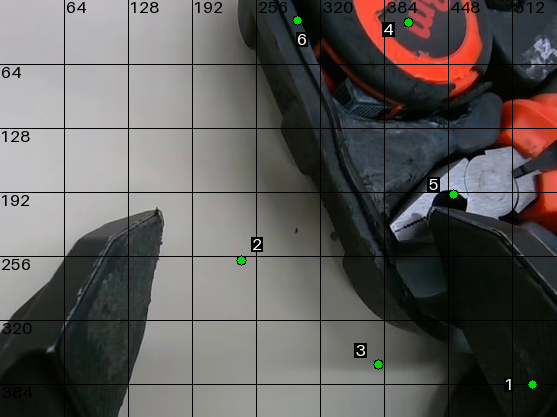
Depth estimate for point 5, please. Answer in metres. ~0.110 meters
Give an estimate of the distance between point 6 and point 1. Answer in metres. ~0.098 meters
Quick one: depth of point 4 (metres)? ~0.108 meters
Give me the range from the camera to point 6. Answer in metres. ~0.103 meters
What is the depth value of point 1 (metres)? ~0.063 meters
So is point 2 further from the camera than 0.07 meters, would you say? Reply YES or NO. YES
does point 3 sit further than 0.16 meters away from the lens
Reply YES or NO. NO
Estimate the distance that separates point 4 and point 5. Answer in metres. ~0.051 meters
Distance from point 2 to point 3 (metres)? ~0.053 meters
